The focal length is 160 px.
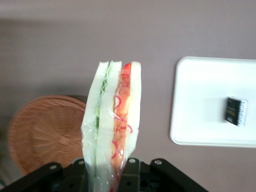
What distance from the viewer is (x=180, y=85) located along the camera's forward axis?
461mm

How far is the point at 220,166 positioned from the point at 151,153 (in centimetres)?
23.0

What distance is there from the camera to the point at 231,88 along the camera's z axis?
46.1cm

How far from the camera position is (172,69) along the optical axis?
45.6cm

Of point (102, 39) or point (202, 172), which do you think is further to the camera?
point (202, 172)

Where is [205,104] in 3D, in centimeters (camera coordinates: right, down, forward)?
(23.2, 2.0, 47.0)

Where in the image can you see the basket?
(44, 134)

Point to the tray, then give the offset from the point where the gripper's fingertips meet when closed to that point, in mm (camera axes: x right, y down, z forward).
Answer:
(199, 104), offset (227, -34, 306)

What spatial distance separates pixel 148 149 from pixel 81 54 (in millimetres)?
356

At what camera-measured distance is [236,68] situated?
0.452 meters

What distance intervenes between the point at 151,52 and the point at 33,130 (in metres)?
0.423

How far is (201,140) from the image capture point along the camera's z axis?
489 mm

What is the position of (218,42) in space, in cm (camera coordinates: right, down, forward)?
(25.5, -16.0, 44.1)

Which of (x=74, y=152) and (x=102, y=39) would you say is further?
(x=74, y=152)

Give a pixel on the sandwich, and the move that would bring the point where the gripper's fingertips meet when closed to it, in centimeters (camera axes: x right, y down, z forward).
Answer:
(114, 132), offset (0.0, -2.5, -3.9)

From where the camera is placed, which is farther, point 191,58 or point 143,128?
point 143,128

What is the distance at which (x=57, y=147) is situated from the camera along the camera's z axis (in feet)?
1.587

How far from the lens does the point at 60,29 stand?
0.437m

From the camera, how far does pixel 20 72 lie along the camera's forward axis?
1.498ft

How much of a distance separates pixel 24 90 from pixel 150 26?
0.418 metres
